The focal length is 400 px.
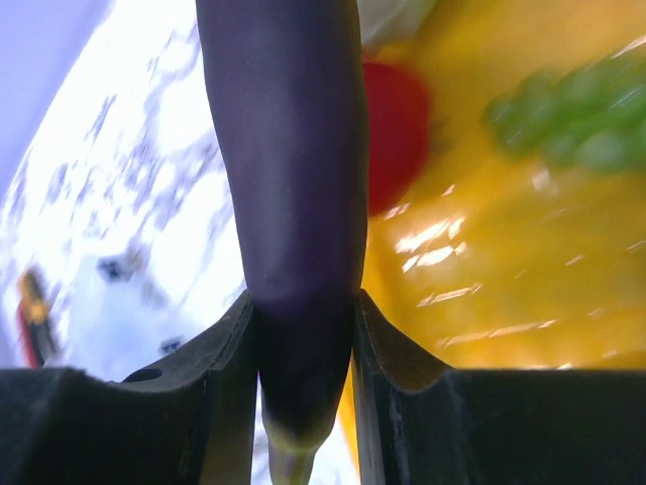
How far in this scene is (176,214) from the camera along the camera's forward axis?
0.376 meters

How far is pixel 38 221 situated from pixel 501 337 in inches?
25.12

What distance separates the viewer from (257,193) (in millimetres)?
109

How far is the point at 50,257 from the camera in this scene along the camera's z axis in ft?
1.865

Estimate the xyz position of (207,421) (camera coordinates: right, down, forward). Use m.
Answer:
(-0.021, 0.032, 0.071)

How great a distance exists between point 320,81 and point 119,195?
40.1 cm

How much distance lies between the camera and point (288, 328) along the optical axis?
11.6cm

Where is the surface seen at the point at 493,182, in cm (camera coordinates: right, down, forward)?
(8.7, -3.2, 20.6)

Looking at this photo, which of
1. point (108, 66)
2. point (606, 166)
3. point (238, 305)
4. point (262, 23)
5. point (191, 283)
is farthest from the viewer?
point (108, 66)

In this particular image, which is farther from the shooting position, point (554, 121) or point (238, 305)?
point (554, 121)

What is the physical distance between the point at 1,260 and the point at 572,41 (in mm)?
878

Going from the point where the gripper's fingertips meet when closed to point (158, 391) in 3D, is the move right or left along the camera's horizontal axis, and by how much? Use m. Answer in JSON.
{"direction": "left", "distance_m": 0.017}

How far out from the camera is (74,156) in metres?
0.486

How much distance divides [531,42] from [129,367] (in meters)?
0.495

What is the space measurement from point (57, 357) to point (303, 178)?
26.29 inches

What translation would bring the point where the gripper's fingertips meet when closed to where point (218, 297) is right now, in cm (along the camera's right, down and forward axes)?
(-9.0, 2.8, 20.6)

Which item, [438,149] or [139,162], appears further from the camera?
[139,162]

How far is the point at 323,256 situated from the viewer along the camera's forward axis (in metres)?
0.111

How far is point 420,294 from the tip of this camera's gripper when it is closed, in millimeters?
110

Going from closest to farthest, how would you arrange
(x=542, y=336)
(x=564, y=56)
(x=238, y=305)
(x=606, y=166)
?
(x=238, y=305)
(x=606, y=166)
(x=564, y=56)
(x=542, y=336)

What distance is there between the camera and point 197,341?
0.094 metres

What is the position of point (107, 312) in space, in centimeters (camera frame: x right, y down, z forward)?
(-26.4, 8.2, 47.5)

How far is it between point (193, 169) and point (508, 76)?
261 mm

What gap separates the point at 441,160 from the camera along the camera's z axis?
0.723 ft

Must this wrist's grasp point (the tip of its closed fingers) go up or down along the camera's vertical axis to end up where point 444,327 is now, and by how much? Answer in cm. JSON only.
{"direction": "down", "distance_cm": 2.9}

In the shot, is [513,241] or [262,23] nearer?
[262,23]

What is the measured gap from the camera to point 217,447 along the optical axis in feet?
0.255
